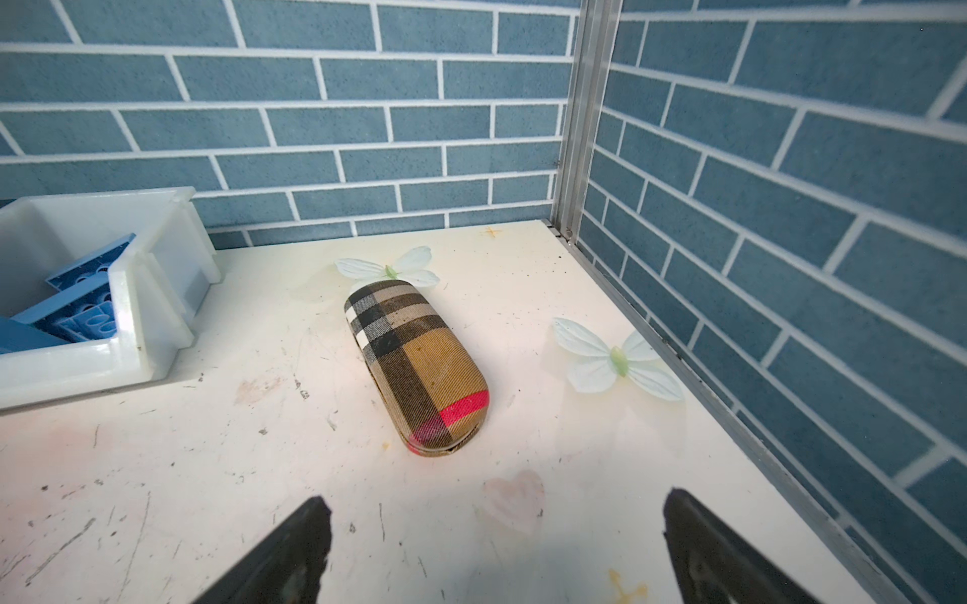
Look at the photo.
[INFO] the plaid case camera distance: 9 inches
